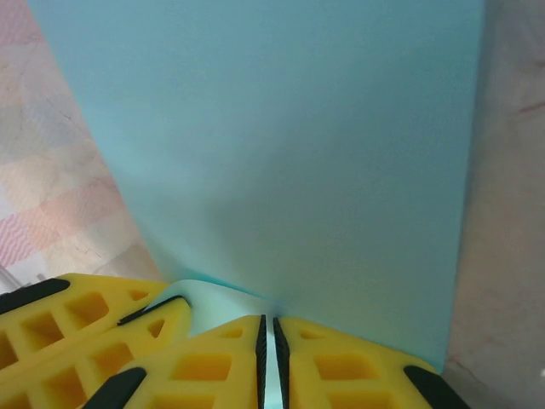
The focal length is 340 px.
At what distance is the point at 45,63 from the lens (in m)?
0.11

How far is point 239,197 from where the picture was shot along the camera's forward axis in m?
0.08

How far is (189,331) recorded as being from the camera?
11.2 cm

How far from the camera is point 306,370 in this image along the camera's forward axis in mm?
61

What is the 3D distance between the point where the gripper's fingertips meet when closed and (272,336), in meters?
0.005

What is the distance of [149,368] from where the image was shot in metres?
0.06

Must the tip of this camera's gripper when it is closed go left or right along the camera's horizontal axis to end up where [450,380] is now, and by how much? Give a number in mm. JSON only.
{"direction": "right", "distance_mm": 34}

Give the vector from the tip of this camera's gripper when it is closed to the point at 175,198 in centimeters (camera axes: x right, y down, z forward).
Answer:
(-2.8, -3.7, 0.4)

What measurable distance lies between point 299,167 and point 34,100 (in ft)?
0.39

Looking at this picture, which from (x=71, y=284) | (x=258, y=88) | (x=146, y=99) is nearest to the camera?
(x=258, y=88)

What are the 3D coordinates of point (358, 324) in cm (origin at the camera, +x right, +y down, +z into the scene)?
(2.0, 2.6, 7.3)

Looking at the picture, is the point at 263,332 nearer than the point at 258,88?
No

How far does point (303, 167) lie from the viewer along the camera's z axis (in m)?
0.06

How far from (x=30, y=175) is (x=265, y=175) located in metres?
0.17

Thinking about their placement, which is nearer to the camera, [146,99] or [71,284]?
[146,99]

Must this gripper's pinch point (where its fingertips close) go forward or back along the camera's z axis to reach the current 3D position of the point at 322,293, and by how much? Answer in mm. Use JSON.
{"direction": "back", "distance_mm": 17}

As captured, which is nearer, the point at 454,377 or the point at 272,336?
the point at 454,377

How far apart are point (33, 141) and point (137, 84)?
0.10m

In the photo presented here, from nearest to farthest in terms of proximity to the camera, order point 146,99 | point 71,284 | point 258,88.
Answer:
1. point 258,88
2. point 146,99
3. point 71,284

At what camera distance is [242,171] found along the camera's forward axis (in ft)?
0.24

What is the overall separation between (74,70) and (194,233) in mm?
60

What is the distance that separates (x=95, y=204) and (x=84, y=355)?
6.7 cm

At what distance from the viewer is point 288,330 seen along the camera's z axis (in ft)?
0.26

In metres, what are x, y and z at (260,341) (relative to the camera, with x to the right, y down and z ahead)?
(-0.002, 0.031, 0.077)

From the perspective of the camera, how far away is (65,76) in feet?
0.34

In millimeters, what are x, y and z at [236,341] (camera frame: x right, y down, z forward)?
(-7, 29, 73)
